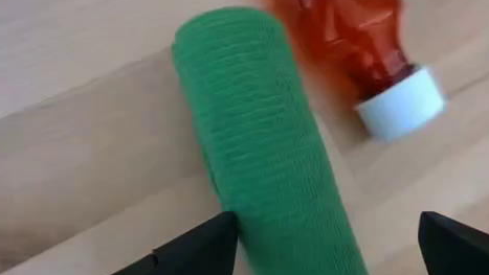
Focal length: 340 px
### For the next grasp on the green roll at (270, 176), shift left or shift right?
left

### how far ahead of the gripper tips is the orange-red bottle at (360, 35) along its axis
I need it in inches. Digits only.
1.2

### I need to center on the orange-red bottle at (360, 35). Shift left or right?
right

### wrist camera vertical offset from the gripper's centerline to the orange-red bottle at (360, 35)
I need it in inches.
up: 2.3

